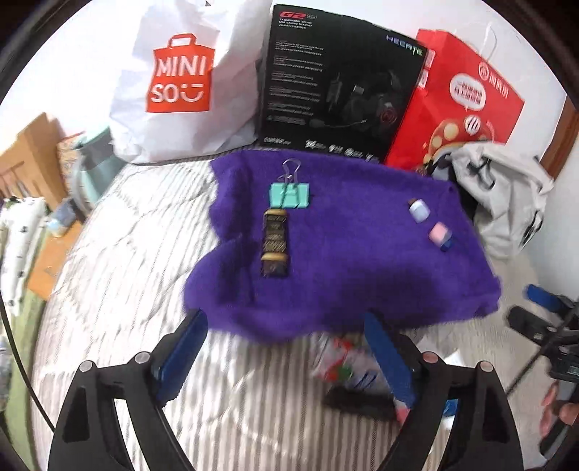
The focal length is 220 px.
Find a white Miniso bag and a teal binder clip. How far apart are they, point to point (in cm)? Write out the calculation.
White Miniso bag: pixel (185, 99), depth ~ 19.3 cm
Teal binder clip: pixel (286, 193), depth ~ 24.1 cm
Gap in the image plane ~ 16.1 cm
Depth gap = 24.1 - 19.3 = 4.8 cm
Distance = sqrt(gap in the image plane**2 + depth gap**2) = sqrt(16.1**2 + 4.8**2) = 16.8 cm
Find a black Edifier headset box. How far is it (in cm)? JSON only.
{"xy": [338, 77], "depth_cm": 22.2}
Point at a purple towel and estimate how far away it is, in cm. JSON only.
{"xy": [360, 254], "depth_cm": 22.4}
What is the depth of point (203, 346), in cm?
16.1
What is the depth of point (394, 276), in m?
0.213
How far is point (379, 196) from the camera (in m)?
0.282
